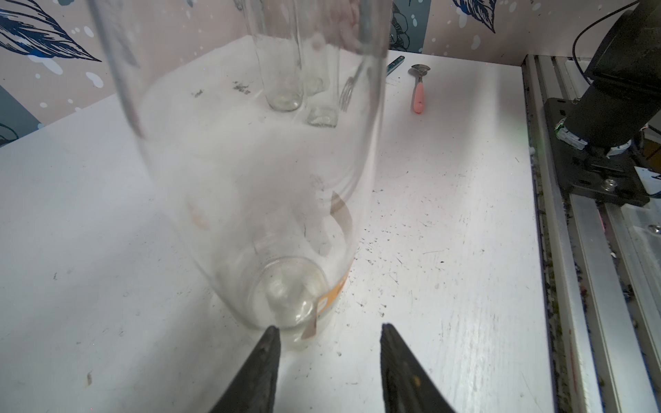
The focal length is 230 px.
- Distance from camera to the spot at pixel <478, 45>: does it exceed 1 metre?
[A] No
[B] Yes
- [A] No
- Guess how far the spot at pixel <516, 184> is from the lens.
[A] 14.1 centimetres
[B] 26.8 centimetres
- [B] 26.8 centimetres
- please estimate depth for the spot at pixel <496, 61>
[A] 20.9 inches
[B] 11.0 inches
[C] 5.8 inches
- [A] 20.9 inches
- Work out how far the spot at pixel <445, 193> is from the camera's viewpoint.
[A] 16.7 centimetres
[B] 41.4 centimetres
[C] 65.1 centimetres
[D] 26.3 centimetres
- [D] 26.3 centimetres
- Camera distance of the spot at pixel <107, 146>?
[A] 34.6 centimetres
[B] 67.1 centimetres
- [A] 34.6 centimetres
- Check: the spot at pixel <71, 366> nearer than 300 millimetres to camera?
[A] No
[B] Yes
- [B] Yes
